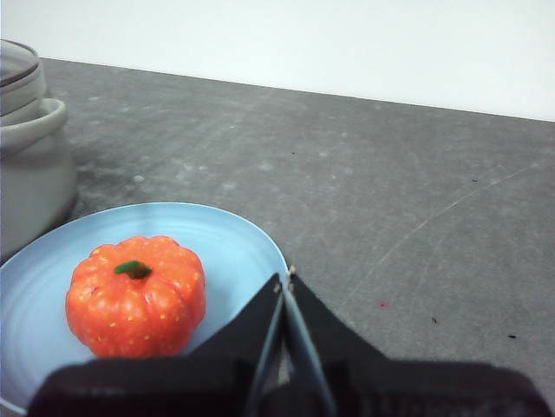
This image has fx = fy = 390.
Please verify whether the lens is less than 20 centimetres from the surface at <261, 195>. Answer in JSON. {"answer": false}
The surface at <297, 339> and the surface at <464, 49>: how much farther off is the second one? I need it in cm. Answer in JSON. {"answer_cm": 55.8}
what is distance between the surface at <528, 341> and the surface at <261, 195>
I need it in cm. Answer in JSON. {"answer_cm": 26.7}
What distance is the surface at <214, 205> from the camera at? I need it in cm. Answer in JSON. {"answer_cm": 39.8}
